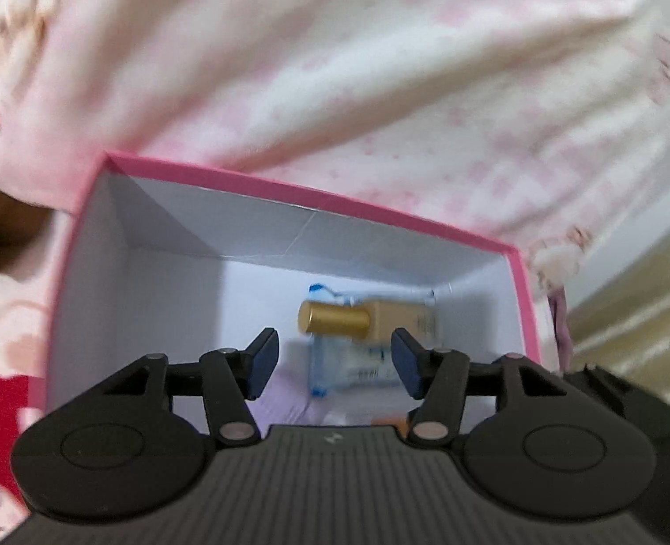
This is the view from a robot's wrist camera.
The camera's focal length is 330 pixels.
Query: Which lies at a shorter distance from the camera: point (111,347) or point (225,425)? Answer in JSON.
Result: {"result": "point (225,425)"}
Query: How far is point (313,208) from where the picture was taken? (in centimeters) Answer in JSON.
Result: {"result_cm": 17.5}
Query: Please report the distance between the lens and point (175,80). (in centimeters) Answer in JSON.
Result: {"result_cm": 12.4}
Query: Pick the farther one: point (289,136) or point (399,482). Answer in JSON.
Result: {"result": "point (289,136)"}
